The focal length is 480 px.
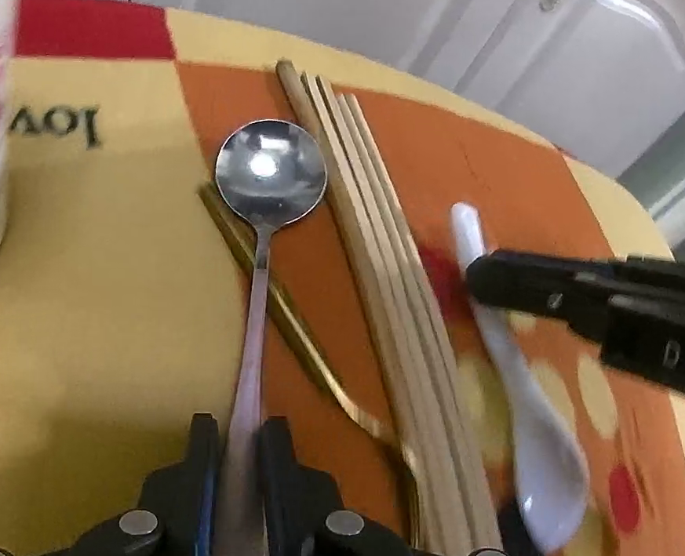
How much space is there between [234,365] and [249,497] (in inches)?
1.63

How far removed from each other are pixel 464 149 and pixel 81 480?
0.242 metres

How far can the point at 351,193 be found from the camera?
0.629ft

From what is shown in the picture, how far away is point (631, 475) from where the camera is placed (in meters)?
0.195

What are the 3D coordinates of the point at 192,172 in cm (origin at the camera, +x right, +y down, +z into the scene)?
(-5.5, -4.0, 17.2)

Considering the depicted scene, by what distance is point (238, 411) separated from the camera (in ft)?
0.413

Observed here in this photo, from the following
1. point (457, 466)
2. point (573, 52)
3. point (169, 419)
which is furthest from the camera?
point (573, 52)

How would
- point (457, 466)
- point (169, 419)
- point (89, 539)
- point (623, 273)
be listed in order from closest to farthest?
point (89, 539), point (169, 419), point (457, 466), point (623, 273)

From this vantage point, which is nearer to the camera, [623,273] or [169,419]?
[169,419]

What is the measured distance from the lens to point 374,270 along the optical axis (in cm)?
17.7

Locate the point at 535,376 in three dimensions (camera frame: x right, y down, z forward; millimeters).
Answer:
(85, 39, 194)

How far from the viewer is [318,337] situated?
0.157 m

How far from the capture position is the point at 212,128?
18.8cm

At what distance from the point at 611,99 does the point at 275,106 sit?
2.301 feet

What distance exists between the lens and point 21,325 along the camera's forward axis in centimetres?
11.6

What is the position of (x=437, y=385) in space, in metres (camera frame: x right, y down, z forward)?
(0.034, 0.036, 0.163)

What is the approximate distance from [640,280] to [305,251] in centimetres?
13.7

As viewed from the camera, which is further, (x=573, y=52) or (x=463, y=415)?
(x=573, y=52)

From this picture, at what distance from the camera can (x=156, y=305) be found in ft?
0.454

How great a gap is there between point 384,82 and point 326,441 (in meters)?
0.206

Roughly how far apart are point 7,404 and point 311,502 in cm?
8.6

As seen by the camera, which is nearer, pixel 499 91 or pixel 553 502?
pixel 553 502

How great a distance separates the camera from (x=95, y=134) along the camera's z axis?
0.534 ft
